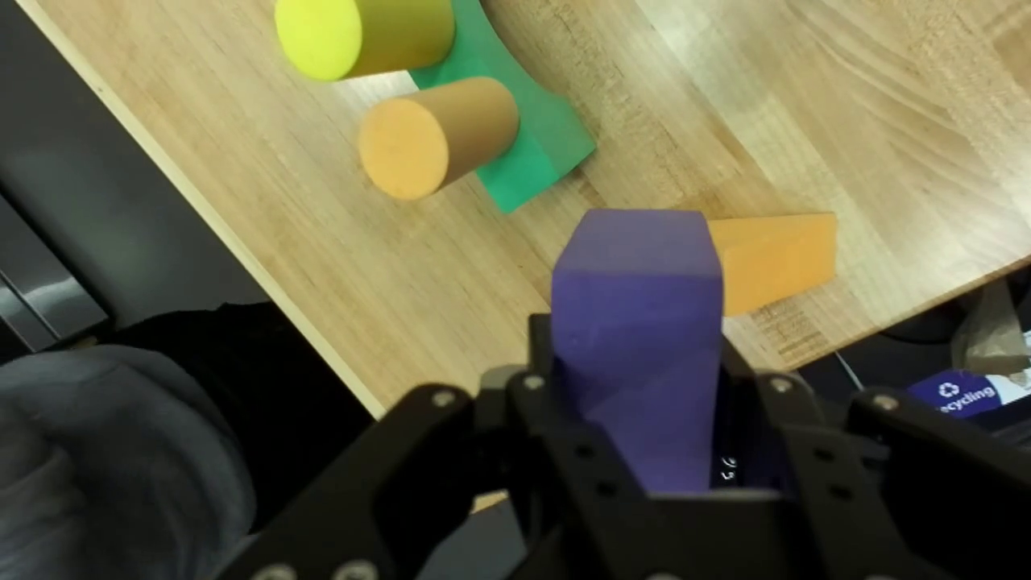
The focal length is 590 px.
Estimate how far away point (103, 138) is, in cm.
200.3
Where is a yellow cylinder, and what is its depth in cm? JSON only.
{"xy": [349, 39], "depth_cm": 21.0}
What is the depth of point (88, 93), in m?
1.947
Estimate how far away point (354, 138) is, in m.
0.406
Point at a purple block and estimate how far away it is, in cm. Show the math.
Location: (639, 275)
Opposite edges: (554, 350), (719, 352)
Apparent size = sqrt((719 - 554)**2 + (352 - 350)**2) = 165 px
Real size ~ 3.7 cm
Distance from the camera = focal length * real size / apparent size = 590 * 3.7 / 165 = 13.2 cm
